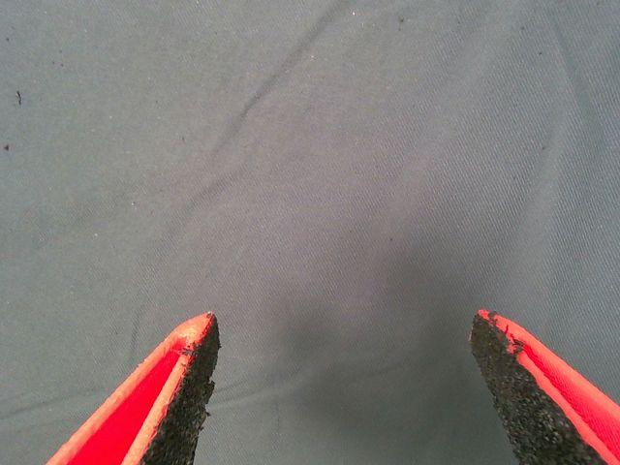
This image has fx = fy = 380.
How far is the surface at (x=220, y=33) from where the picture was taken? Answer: 15.6 centimeters
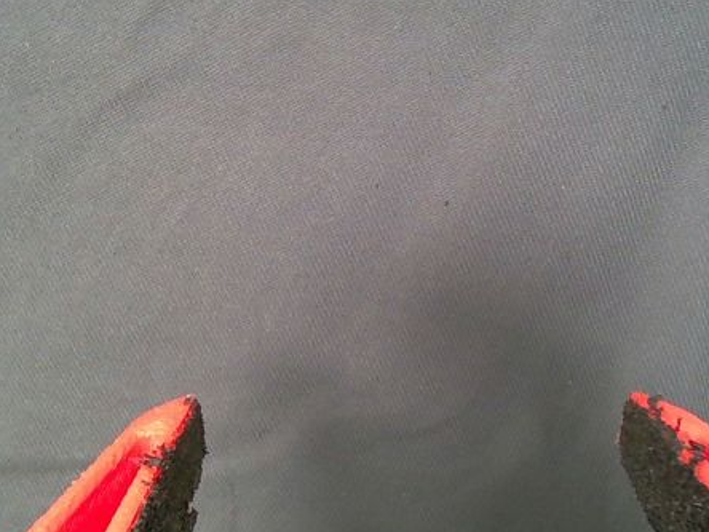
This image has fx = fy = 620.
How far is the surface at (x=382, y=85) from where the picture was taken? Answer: 15.0 centimeters
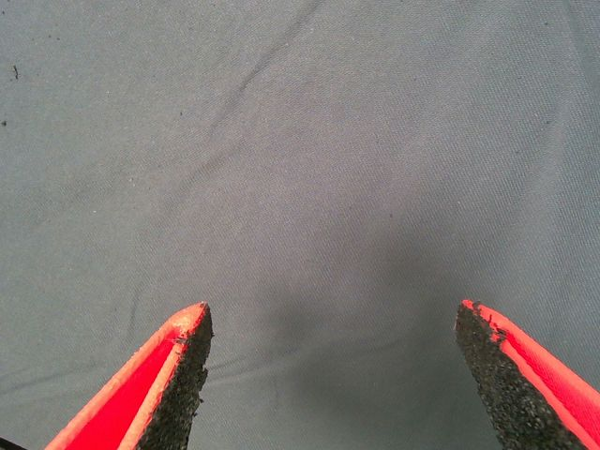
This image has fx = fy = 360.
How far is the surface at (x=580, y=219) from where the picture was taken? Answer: 15.4 centimeters
